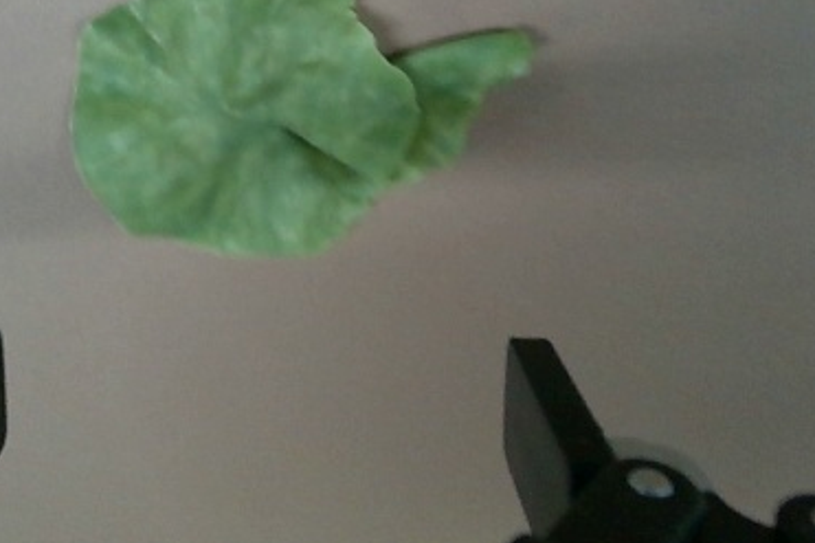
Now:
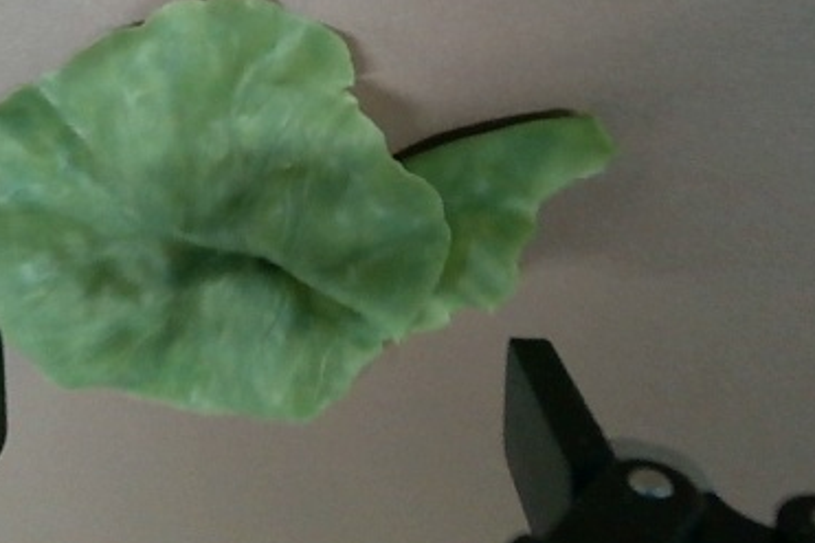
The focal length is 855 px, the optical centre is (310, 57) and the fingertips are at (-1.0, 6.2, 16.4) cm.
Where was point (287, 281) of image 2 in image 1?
[302, 147]
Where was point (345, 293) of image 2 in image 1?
[344, 155]
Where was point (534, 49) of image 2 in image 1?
out of view
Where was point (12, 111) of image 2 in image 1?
[108, 22]
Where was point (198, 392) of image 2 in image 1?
[232, 240]
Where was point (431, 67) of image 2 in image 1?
out of view
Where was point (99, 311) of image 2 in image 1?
[167, 166]
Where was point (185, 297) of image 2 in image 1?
[228, 161]
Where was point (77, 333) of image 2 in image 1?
[150, 183]
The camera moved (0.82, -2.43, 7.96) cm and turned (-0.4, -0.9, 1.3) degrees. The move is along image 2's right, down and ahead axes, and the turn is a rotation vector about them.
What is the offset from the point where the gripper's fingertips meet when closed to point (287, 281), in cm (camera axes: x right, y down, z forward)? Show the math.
Match in image 1: (302, 147)
Lens distortion: small
Without the rotation = (302, 147) rotated by (0.4, 0.9, -1.3) degrees = (317, 141)
Shift in y = 141 − 281 = -140 px
Pixels from centre = 141 − 57 = 84 px
Depth = (focal length × move down − pixels from centre × move ahead) ÷ shift = (855 × (-2.43) − 84 × 7.96) ÷ (-140) = (-2077.65 − 668.64) ÷ (-140) = -2746.29 ÷ (-140) = 19.6 cm
Right of the camera = (x − centre x) × depth ÷ focal length = (287 − 310) × 19.6 ÷ 855 = -0.5 cm
Down from the camera = (y − centre y) × depth ÷ focal length = (281 − 57) × 19.6 ÷ 855 = 5.1 cm
Offset = (right, down, depth) − fingertips = (-0.5, 5.1, 19.6) − (-1.0, 6.2, 16.4) = (0.5, -1.1, 3.2) cm
Is that point where the fingertips would close? no
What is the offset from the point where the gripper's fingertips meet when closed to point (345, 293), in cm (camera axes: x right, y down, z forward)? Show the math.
Match in image 1: (344, 155)
Lens distortion: small
Without the rotation = (344, 155) rotated by (0.4, 0.9, -1.3) degrees = (360, 148)
Shift in y = 148 − 293 = -145 px
Pixels from centre = 148 − 57 = 91 px
Depth = (focal length × move down − pixels from centre × move ahead) ÷ shift = (855 × (-2.43) − 91 × 7.96) ÷ (-145) = (-2077.65 − 724.36) ÷ (-145) = -2802.01 ÷ (-145) = 19.3 cm
Right of the camera = (x − centre x) × depth ÷ focal length = (345 − 310) × 19.3 ÷ 855 = 0.8 cm
Down from the camera = (y − centre y) × depth ÷ focal length = (293 − 57) × 19.3 ÷ 855 = 5.3 cm
Offset = (right, down, depth) − fingertips = (0.8, 5.3, 19.3) − (-1.0, 6.2, 16.4) = (1.8, -0.9, 2.9) cm
Is that point where the fingertips would close? no
